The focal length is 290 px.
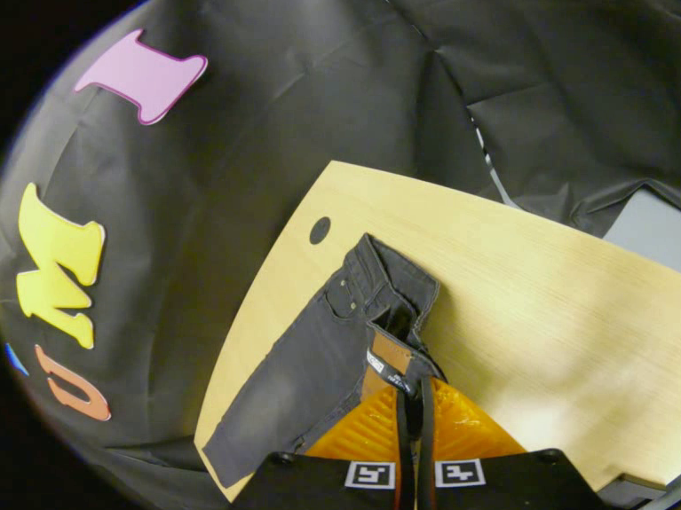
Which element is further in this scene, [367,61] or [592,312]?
[367,61]

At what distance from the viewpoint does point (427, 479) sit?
0.056 m

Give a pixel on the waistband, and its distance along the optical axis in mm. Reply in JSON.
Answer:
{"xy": [392, 357], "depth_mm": 147}

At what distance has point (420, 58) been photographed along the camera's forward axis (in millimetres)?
478

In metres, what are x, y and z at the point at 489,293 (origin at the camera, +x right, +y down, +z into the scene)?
(0.124, 0.037, 0.212)

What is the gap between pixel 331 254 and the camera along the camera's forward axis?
0.396 meters

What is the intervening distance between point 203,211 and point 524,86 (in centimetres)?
75.8

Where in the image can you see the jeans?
[304, 366]

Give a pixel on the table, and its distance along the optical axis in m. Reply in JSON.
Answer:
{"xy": [570, 311], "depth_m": 0.153}

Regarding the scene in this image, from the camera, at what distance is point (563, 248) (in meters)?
0.174

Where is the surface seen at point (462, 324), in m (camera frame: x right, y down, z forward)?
(0.102, 0.068, 0.220)

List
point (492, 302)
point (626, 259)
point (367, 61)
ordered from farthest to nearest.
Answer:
point (367, 61) → point (492, 302) → point (626, 259)

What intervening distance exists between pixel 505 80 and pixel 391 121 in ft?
1.039

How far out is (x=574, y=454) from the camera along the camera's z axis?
0.323ft

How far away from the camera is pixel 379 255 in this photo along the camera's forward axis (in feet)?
1.000

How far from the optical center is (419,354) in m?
0.139

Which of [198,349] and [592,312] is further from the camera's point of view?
[198,349]

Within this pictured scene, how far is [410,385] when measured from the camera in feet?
0.419

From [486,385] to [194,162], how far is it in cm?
53.0

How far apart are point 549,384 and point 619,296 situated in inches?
3.60
